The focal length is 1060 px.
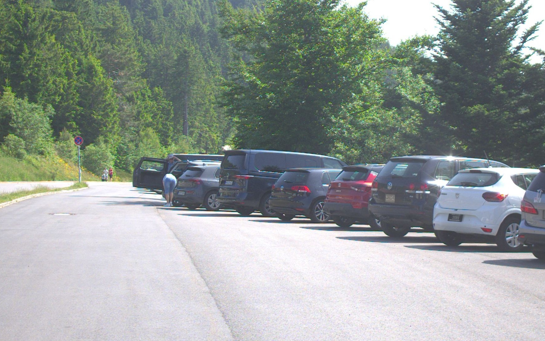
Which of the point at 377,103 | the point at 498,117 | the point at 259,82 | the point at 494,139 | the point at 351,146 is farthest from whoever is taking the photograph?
the point at 259,82

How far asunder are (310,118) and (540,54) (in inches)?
416

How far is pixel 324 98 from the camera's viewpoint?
40.4 m

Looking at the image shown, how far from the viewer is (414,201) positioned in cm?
2076

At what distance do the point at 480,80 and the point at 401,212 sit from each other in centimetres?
1394

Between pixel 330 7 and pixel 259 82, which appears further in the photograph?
pixel 259 82

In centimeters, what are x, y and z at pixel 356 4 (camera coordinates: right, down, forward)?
(334, -653, 4229)

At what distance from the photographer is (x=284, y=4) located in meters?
41.0

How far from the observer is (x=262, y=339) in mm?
8792

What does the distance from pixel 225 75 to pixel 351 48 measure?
1071 cm

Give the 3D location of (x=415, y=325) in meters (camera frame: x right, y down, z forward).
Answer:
(1.32, 1.42, 9.82)

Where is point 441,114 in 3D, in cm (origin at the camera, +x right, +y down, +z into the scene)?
(531, -173, 3340)

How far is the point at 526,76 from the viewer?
32591 millimetres

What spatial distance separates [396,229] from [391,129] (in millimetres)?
18225

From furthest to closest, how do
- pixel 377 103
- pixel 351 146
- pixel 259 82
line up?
pixel 259 82, pixel 377 103, pixel 351 146

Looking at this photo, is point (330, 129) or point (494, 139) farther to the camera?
point (330, 129)

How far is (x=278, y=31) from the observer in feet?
137

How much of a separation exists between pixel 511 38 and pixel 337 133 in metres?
9.42

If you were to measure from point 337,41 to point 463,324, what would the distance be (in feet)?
101

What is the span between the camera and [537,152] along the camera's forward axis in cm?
3146

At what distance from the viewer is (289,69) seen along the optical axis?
136 feet

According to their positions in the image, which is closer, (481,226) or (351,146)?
(481,226)

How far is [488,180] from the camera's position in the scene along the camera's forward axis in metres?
18.9
